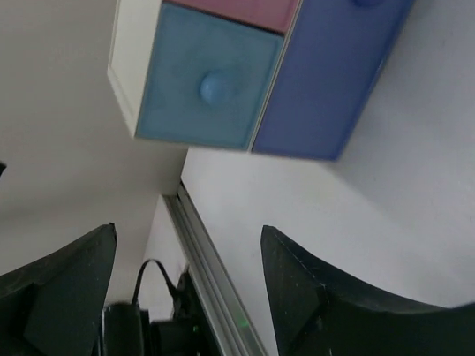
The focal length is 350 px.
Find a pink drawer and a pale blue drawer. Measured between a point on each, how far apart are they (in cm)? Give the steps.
Pink drawer: pixel (266, 3), depth ~ 19.5 cm
Pale blue drawer: pixel (213, 64), depth ~ 20.2 cm
Gap across the image ~ 4.3 cm
Depth gap = 20.2 - 19.5 = 0.7 cm
Straight-line distance = sqrt(gap across the image**2 + depth gap**2) = sqrt(4.3**2 + 0.7**2) = 4.4 cm
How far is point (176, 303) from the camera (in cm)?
54.4
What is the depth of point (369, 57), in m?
0.234
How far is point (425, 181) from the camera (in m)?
0.206
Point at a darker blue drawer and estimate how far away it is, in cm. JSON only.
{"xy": [350, 19], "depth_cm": 21.6}
